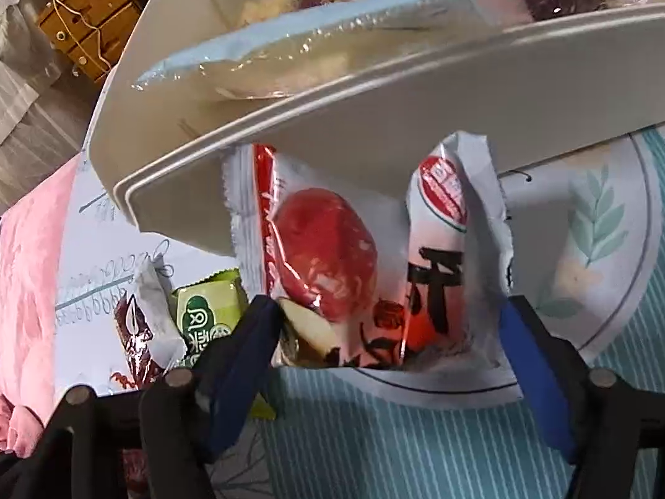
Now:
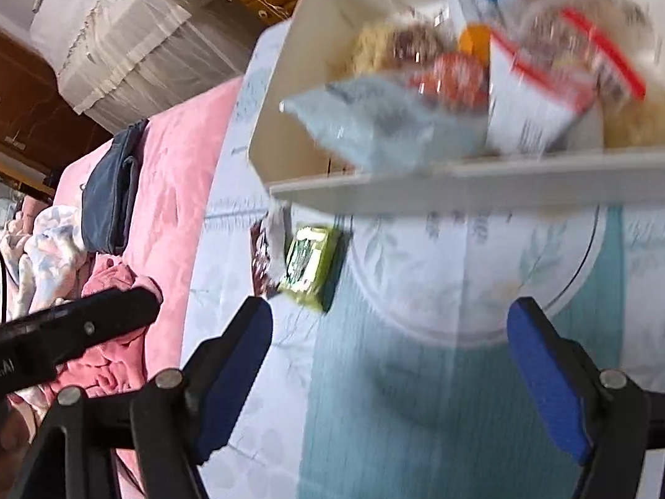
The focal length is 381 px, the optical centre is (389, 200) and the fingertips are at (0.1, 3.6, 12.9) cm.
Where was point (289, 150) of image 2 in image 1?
[151, 137]
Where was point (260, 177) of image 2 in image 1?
[109, 177]
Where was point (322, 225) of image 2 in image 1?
[219, 274]
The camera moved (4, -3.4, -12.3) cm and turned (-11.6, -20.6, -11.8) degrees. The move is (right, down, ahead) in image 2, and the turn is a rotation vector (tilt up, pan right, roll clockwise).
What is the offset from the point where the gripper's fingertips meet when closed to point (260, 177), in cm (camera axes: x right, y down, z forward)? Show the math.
Same point in image 1: (109, 177)
Lens distortion: large, but it has little effect on this depth
With the camera's turn undone = (109, 177) rotated by (11.6, 20.6, 11.8) degrees = (290, 70)
Disparity in y = 70 − 177 = -107 px
Pixels from centre = 70 − 200 = -130 px
Depth = (focal length × move down − pixels from centre × move ahead) / disparity = (381 × (-3.4) − (-130) × (-12.3)) / (-107) = (-1295.4 − 1599) / (-107) = -2894.4 / (-107) = 27.1 cm
Right of the camera ≈ -9.6 cm
Down from the camera ≈ -1.7 cm
Offset = (right, down, depth) − fingertips = (-9.6, -1.7, 27.1) − (0.1, 3.6, 12.9) = (-9.7, -5.3, 14.2) cm
Between the fingers? no
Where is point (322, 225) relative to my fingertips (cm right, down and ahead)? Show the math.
Same point in image 1: (219, 274)
Lens distortion: large, but it has little effect on this depth
With the camera's turn undone = (219, 274) rotated by (11.6, 20.6, 11.8) degrees = (364, 173)
Disparity in y = 173 − 225 = -52 px
Pixels from centre = 173 − 200 = -27 px
Depth = (focal length × move down − pixels from centre × move ahead) / disparity = (381 × (-3.4) − (-27) × (-12.3)) / (-52) = (-1295.4 − 332.1) / (-52) = -1627.5 / (-52) = 31.3 cm
Right of the camera = (x − centre x) × depth / focal length = (322 − 389) × 31.3 / 381 = -5.5 cm
Down from the camera = (y − centre y) × depth / focal length = (225 − 200) × 31.3 / 381 = 2.1 cm
Offset = (right, down, depth) − fingertips = (-5.5, 2.1, 31.3) − (0.1, 3.6, 12.9) = (-5.6, -1.5, 18.4) cm
Between the fingers? no
